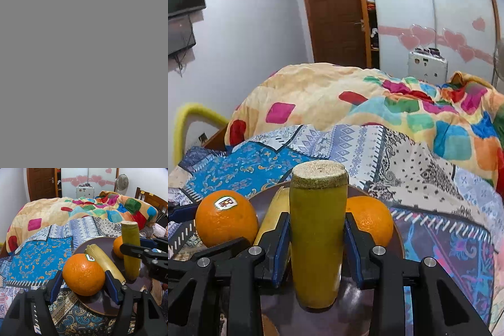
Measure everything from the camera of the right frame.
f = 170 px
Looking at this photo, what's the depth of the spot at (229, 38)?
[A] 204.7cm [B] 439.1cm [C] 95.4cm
[C] 95.4cm
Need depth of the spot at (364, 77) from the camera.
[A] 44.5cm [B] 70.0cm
[B] 70.0cm
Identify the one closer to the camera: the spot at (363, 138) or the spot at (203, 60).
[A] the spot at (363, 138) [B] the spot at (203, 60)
[A] the spot at (363, 138)
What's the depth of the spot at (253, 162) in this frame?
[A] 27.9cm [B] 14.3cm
[A] 27.9cm
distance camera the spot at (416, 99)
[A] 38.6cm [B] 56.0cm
[B] 56.0cm
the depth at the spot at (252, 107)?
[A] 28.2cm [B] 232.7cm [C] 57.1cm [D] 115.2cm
[C] 57.1cm
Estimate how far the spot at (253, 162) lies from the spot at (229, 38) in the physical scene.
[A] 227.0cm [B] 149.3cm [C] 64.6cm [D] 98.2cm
[B] 149.3cm
